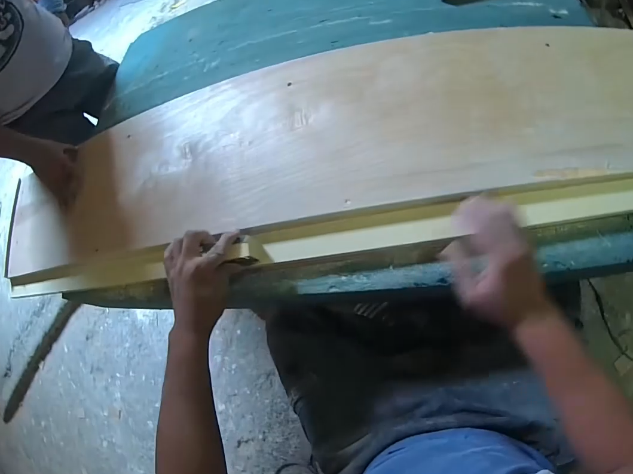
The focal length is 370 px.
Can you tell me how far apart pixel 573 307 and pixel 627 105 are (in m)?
0.37

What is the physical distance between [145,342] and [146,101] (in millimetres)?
1044

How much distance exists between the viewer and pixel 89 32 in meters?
2.24

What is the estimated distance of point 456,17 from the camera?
0.60 metres

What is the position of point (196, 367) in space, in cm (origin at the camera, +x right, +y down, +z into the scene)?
(-16.0, 16.4, 43.4)

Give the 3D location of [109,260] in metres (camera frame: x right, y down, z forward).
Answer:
(-0.400, 0.042, 0.618)

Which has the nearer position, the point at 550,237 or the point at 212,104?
the point at 550,237

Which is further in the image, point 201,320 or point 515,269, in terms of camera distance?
point 201,320

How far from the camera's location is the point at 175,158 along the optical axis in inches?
24.17

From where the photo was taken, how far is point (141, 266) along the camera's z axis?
601 mm

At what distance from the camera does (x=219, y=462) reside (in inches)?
15.46

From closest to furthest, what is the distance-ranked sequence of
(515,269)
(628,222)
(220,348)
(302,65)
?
(515,269) < (628,222) < (302,65) < (220,348)

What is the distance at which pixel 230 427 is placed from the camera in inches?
46.37

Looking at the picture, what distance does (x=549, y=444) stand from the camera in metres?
0.39

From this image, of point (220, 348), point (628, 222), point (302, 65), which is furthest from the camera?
point (220, 348)

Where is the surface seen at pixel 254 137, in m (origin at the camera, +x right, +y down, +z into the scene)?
(-0.104, -0.158, 0.576)

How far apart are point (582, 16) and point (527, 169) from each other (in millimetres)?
485

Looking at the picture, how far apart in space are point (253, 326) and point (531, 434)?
39.96 inches

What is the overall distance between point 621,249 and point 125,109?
1.09 meters

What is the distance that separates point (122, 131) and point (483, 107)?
69.7 centimetres

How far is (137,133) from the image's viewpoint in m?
0.66

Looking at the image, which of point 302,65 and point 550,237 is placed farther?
point 302,65

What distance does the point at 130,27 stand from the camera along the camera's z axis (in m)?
1.95
